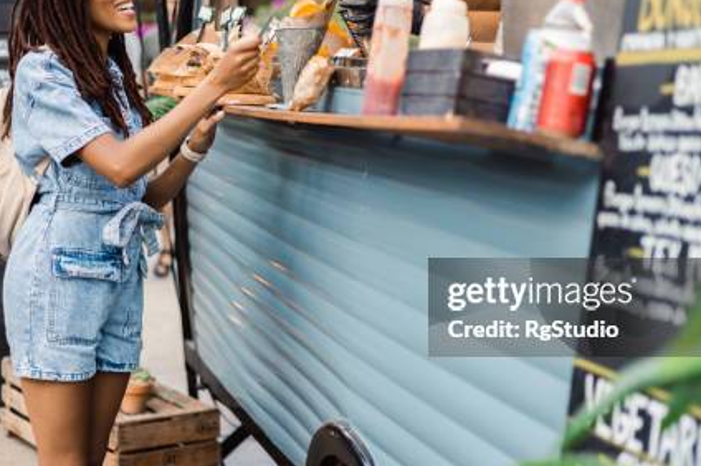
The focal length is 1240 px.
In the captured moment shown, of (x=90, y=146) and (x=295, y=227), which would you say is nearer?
(x=90, y=146)

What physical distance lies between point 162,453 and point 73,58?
209 centimetres

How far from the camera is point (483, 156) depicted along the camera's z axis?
256cm

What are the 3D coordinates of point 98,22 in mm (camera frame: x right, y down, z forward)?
(-711, -594, 3478)

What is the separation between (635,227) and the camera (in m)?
2.00

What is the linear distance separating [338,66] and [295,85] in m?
0.29

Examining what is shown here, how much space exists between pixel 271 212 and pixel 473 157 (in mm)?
1680

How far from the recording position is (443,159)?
2758 millimetres

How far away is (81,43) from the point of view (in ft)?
11.1

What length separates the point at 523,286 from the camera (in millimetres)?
2408

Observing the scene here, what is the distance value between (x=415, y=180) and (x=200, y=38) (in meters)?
2.00

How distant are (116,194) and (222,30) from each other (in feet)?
3.66

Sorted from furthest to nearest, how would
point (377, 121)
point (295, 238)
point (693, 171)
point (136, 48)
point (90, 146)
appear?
point (136, 48) → point (295, 238) → point (90, 146) → point (377, 121) → point (693, 171)

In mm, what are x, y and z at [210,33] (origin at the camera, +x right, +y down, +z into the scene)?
(-523, -746, 4622)

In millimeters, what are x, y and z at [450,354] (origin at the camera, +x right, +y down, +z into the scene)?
(219, 265, 2727)

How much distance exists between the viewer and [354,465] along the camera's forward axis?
328cm

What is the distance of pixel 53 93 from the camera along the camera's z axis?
3.23 m

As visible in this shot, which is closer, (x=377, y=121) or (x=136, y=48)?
(x=377, y=121)

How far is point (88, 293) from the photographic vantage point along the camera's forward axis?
3374mm

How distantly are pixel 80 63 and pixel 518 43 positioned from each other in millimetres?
1357

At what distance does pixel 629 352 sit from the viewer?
80.1 inches

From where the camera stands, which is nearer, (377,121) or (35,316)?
(377,121)

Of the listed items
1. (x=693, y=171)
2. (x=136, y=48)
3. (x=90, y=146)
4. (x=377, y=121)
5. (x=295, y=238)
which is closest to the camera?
(x=693, y=171)
